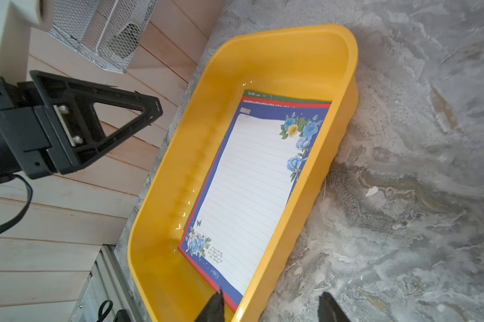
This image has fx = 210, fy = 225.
What lateral correction lines the TCP up with the paper at (x=268, y=142) in cm?
0.8 cm to the left

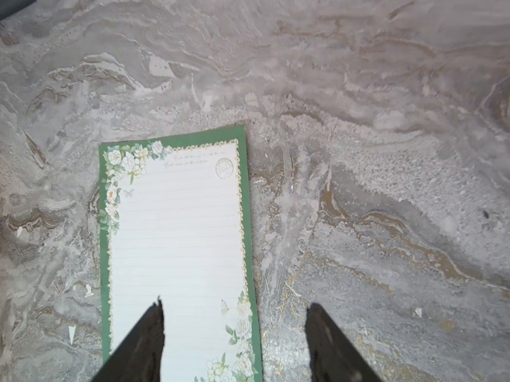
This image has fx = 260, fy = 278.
What lateral correction lines the TCP up with the green-bordered sheet at (x=175, y=222) in cm?
6.5 cm to the left

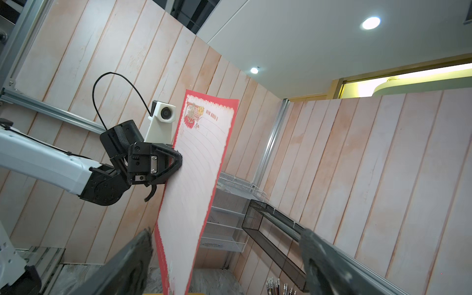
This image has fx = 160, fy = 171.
What lateral correction lines the TCP up with the red-bordered sheet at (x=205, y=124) in cm?
2.8 cm to the left

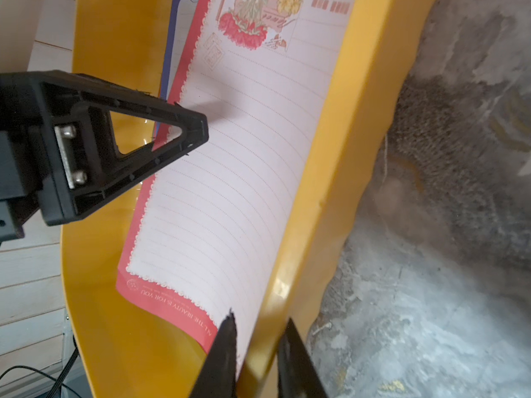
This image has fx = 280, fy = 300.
What lateral correction lines the TCP up with the paper at (x=273, y=9) in cm?
0.7 cm to the right

